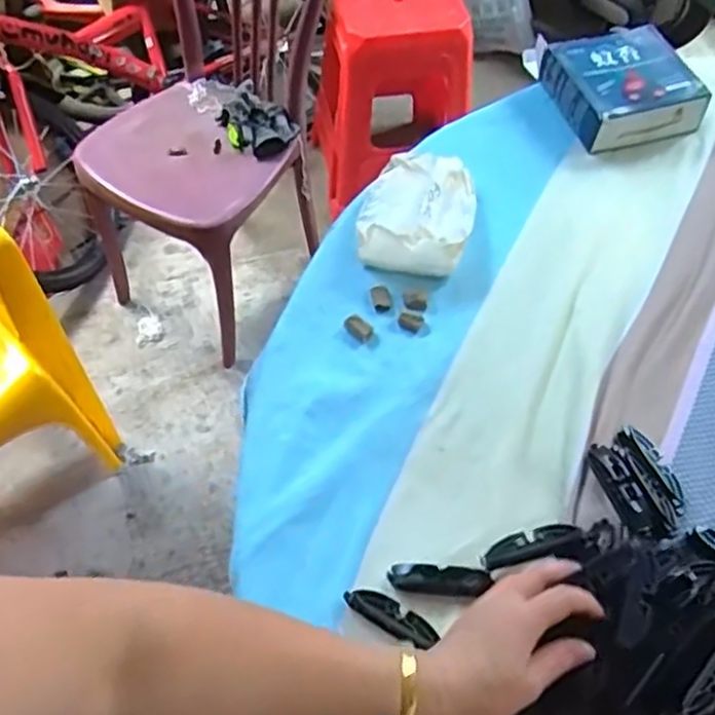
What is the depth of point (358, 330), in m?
0.647
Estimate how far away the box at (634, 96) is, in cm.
82.6
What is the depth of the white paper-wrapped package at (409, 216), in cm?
71.7
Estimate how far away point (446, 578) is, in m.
0.519
